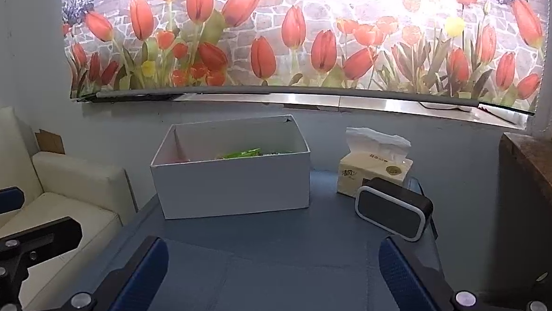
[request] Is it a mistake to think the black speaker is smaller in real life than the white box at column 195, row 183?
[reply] no
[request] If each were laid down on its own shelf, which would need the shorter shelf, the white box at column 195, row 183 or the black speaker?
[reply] the black speaker
